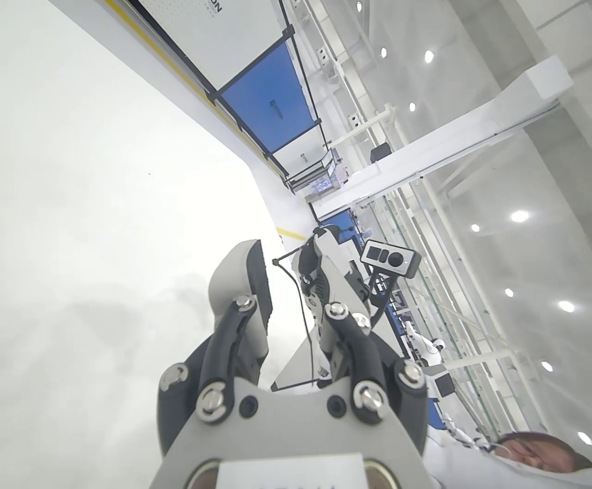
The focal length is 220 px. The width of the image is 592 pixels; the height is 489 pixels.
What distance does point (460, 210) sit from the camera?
3711 millimetres

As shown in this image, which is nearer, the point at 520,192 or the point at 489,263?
the point at 520,192

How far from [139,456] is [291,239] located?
93.88 inches

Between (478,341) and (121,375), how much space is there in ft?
18.682

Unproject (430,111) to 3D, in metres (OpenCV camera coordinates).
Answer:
(2.239, -2.388, 3.328)

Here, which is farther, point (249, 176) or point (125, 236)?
point (249, 176)

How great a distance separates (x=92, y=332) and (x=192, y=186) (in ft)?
0.929

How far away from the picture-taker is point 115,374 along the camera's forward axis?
175 millimetres

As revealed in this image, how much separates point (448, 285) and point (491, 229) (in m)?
1.514

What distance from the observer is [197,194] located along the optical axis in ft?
1.270

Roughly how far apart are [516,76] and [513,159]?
92.6cm

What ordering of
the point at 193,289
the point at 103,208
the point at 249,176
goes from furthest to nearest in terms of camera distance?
the point at 249,176, the point at 193,289, the point at 103,208

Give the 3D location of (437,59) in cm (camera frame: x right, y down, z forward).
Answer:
(204.5, -280.6, 282.0)

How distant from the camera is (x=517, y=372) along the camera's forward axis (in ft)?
11.276

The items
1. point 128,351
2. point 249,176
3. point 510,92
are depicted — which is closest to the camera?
point 128,351

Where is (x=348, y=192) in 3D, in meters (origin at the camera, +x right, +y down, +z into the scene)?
(0.938, -1.094, 3.456)

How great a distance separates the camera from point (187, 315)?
0.264m

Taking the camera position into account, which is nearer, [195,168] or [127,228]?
[127,228]

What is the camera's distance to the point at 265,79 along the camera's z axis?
78.84 inches

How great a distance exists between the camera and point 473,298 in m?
4.002

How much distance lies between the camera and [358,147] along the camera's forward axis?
174.80 inches

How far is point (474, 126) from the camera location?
2434mm

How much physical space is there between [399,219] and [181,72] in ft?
14.577
